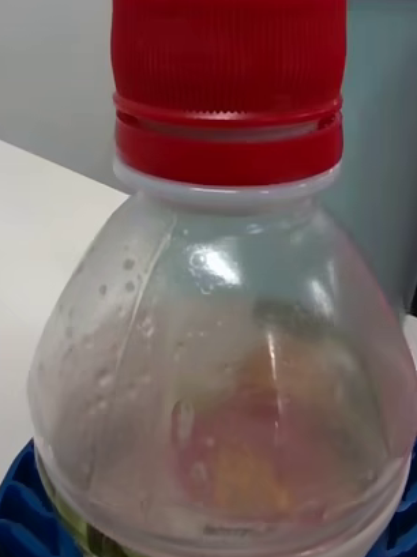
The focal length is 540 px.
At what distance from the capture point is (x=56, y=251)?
453 mm

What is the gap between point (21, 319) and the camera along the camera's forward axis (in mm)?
375

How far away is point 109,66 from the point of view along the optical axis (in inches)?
60.77

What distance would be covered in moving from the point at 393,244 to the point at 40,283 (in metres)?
0.27

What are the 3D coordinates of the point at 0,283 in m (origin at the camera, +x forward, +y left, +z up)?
(0.410, 0.158, -0.004)

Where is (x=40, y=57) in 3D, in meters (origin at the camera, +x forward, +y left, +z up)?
(1.374, 0.443, 0.581)

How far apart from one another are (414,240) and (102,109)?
58.81 inches

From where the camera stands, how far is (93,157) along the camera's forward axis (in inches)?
64.75

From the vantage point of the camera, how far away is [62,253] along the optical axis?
44.9 centimetres

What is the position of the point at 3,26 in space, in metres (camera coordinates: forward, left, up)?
(1.271, 0.502, 0.617)

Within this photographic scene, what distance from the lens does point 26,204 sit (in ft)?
1.73

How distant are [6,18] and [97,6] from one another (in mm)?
278

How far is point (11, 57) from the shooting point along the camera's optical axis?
1318 millimetres

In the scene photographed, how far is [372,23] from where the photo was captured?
17.6cm

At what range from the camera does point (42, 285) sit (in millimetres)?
409

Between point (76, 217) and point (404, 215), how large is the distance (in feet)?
1.14
